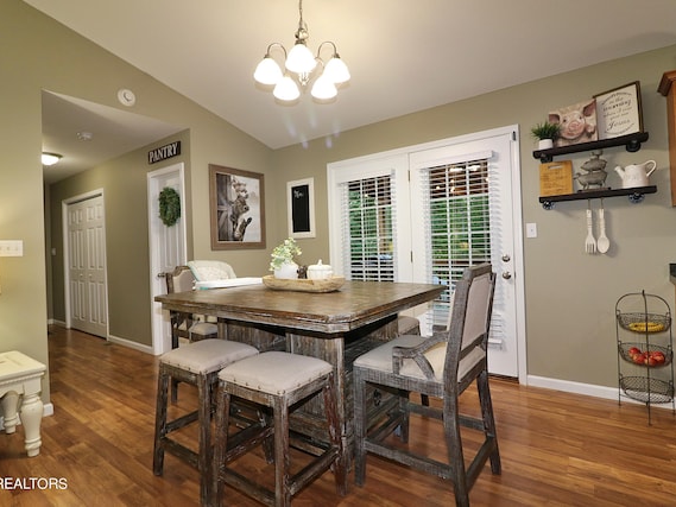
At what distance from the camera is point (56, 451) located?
2.23m

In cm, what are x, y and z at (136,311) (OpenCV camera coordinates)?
(-242, 70, 453)

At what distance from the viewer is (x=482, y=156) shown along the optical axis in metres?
3.11

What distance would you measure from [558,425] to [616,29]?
2.51 meters

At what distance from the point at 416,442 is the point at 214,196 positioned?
2.99 metres

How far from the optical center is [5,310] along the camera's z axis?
2.59 meters

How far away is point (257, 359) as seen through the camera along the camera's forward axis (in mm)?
1698

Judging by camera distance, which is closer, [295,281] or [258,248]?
[295,281]

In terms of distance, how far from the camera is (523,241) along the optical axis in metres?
2.97

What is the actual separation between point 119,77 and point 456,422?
365 cm

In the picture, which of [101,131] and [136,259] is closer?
[101,131]

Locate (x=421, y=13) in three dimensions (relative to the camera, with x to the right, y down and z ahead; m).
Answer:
(0.54, -1.55, 2.43)

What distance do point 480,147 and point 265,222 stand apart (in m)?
2.51

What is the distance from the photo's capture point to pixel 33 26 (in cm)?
274

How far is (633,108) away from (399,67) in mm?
1624

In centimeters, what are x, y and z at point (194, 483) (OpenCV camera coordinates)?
(-71, 114, 186)

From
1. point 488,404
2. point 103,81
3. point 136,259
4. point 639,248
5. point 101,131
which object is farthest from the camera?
point 136,259

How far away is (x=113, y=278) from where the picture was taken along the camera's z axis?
4.91 meters

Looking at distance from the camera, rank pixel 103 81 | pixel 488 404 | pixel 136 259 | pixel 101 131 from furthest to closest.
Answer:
pixel 136 259, pixel 101 131, pixel 103 81, pixel 488 404

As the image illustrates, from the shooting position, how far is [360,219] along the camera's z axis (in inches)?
154

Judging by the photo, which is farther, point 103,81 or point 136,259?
point 136,259

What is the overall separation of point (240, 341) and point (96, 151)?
11.4ft

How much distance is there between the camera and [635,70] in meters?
2.52
